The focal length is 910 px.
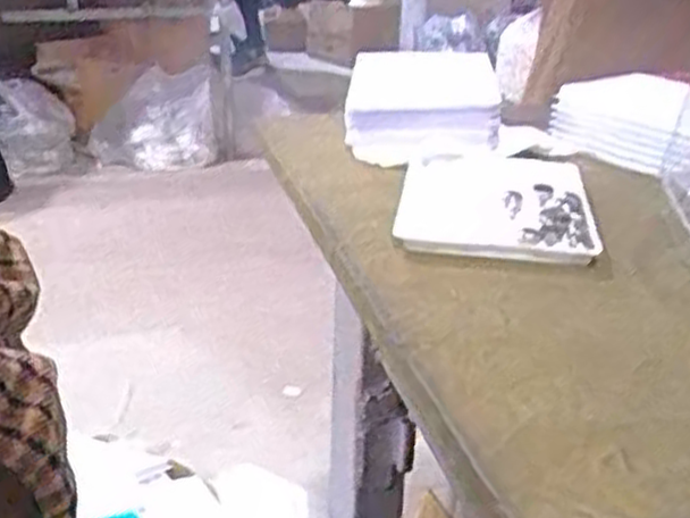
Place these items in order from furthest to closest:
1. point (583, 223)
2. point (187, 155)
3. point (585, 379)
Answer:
point (187, 155) > point (583, 223) > point (585, 379)

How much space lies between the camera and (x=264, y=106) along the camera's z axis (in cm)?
293.5

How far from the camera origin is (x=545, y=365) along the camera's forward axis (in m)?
0.335

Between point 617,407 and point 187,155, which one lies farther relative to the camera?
point 187,155

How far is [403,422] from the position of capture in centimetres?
67.0

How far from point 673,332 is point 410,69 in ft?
0.931

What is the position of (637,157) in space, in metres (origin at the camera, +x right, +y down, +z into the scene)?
(0.188, -0.065, 0.587)

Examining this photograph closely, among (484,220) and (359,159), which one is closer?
(484,220)

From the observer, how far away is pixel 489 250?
43.2cm

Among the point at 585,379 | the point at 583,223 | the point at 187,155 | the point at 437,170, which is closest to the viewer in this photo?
the point at 585,379

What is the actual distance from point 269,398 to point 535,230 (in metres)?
1.440

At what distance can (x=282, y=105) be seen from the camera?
9.503ft

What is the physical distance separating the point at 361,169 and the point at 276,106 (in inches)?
95.62

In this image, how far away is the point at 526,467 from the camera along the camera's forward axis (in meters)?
0.276

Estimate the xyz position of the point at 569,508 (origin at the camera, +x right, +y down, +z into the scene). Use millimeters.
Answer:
(64, 71, 261)

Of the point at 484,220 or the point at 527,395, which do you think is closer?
the point at 527,395

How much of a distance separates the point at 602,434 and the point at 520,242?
0.148m

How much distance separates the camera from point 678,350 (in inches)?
13.79

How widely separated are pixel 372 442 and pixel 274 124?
2272 millimetres

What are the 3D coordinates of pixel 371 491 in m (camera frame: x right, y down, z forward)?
(0.020, 0.177, 0.696)

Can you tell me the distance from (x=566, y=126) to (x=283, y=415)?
3.865ft

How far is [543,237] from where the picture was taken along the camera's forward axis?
428 millimetres

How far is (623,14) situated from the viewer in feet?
2.473
